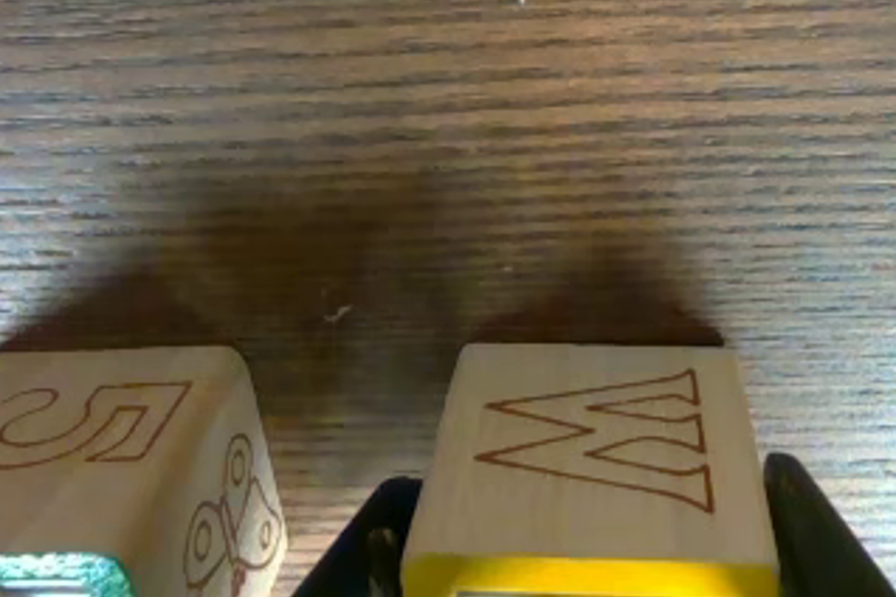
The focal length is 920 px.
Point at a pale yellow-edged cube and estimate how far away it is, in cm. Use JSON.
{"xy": [590, 544], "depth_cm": 7.3}
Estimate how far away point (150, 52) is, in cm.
8.8
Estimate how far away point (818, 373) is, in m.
0.102
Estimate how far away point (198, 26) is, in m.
0.087
